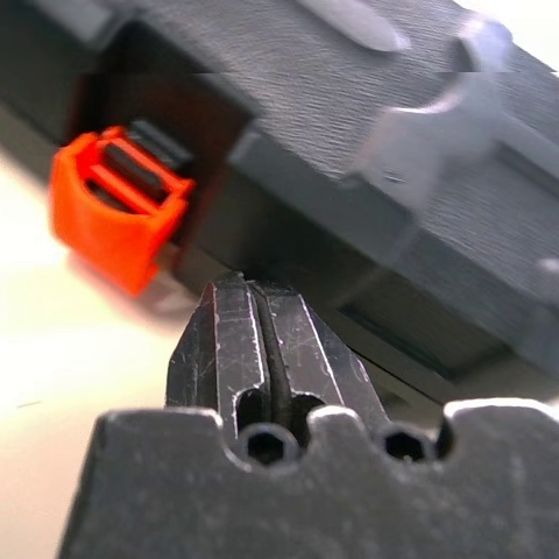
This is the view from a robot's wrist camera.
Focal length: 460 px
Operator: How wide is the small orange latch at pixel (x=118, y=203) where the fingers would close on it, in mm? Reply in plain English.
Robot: The real-world width of the small orange latch at pixel (x=118, y=203) is close to 30 mm.
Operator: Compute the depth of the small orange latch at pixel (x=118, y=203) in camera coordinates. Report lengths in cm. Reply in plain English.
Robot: The small orange latch at pixel (x=118, y=203) sits 10.4 cm from the camera.
